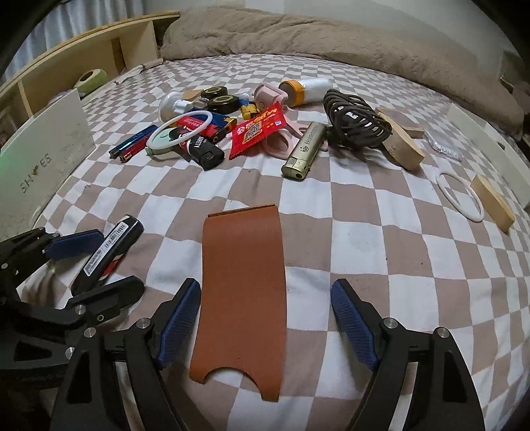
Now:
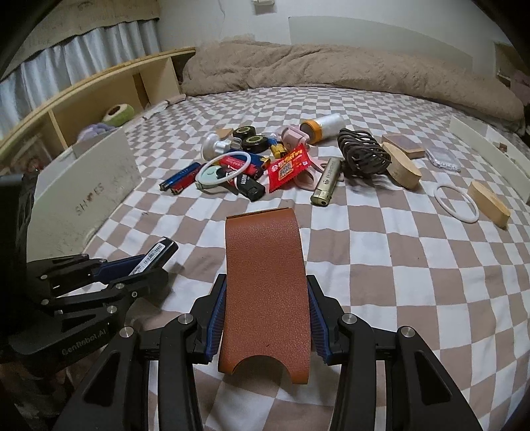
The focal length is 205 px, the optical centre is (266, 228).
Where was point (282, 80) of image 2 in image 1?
[268, 47]
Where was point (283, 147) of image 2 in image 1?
[255, 108]
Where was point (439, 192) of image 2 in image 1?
[442, 180]
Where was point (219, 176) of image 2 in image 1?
[171, 139]
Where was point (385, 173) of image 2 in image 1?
[379, 148]
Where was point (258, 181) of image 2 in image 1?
[218, 145]
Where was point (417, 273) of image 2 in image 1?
[419, 285]
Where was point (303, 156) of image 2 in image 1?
[277, 115]
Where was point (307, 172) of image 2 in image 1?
[280, 136]
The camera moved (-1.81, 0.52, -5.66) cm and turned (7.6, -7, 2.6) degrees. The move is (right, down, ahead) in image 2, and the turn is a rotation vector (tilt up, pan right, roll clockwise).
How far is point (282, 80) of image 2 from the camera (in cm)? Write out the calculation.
In image 1: (268, 47)
Lens distortion: too large to triangulate
Estimated depth ≈ 72.6 cm
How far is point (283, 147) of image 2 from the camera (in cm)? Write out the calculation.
In image 1: (255, 108)
Lens distortion: too large to triangulate
Estimated depth ≈ 31.6 cm
